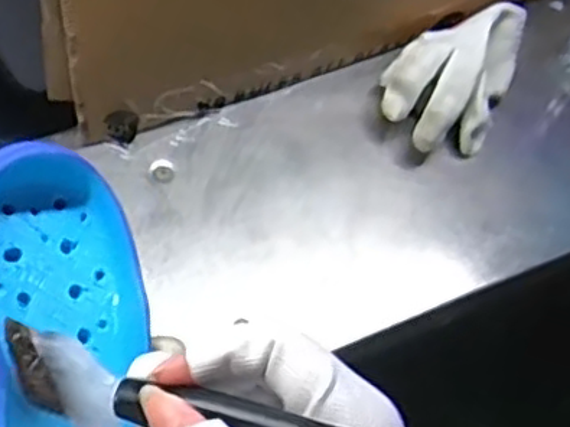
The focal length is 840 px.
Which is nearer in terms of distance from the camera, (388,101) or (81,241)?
(81,241)

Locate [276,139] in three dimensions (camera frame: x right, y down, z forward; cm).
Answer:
(-0.8, -5.5, 63.8)

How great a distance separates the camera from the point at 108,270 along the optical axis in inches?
13.65

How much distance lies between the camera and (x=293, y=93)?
0.663 m

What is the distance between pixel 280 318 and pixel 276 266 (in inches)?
1.59

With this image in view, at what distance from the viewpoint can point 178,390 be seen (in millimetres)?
281

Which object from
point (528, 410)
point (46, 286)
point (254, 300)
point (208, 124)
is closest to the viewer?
point (46, 286)

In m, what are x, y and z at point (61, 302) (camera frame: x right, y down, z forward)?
(-0.092, 0.036, 0.334)

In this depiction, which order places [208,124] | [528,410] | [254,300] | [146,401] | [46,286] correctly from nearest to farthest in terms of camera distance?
[146,401] → [46,286] → [254,300] → [208,124] → [528,410]

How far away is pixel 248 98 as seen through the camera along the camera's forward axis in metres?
0.648

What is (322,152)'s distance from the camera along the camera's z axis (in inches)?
25.10

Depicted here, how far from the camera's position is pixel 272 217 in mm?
600

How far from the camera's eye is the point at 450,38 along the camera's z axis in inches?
25.15

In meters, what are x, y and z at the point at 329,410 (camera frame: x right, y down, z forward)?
(0.015, 0.065, 0.278)

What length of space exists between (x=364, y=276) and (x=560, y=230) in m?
0.148

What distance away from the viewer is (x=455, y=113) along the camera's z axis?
24.25 inches

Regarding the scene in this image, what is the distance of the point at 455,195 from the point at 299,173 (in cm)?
11.4

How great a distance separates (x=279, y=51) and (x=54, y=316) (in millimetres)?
366

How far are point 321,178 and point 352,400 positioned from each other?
1.165 feet

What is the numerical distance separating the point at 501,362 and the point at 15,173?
1.689ft

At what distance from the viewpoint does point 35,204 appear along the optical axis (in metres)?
0.339

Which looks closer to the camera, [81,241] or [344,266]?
[81,241]
